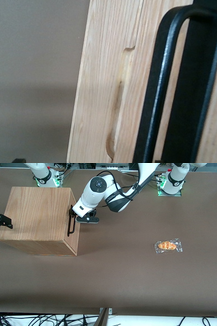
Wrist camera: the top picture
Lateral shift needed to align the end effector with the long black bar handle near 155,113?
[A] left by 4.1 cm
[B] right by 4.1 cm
[B]
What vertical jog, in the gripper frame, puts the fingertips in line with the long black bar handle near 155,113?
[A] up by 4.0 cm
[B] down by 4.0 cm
[A]
